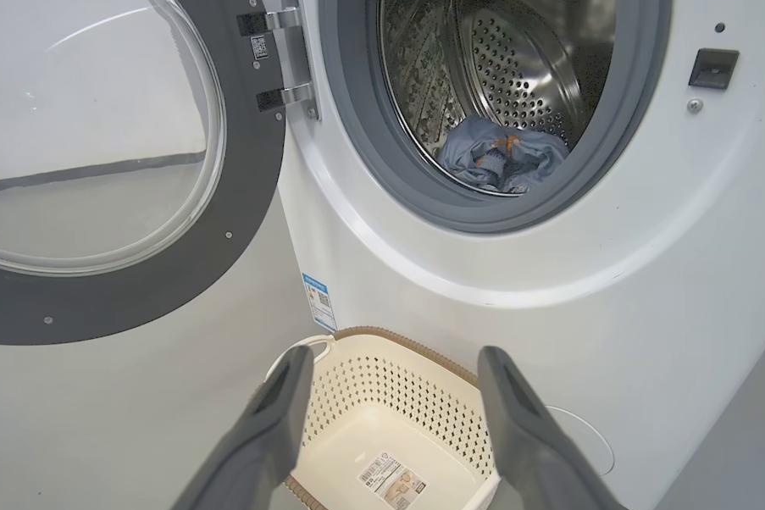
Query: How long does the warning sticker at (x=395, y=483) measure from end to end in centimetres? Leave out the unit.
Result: 6.8
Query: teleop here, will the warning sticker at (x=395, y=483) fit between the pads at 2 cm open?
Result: No
